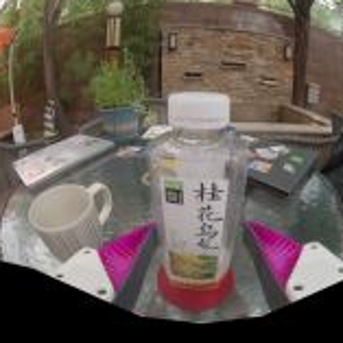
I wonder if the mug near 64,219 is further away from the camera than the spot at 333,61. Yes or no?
No
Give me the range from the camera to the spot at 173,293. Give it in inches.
About 6.7 in
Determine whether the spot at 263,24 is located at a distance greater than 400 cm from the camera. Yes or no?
No
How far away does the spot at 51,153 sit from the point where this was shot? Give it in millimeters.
About 489 mm
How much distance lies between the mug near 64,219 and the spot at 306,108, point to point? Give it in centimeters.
About 421.4 cm
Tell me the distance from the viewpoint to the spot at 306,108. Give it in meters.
About 3.007 m
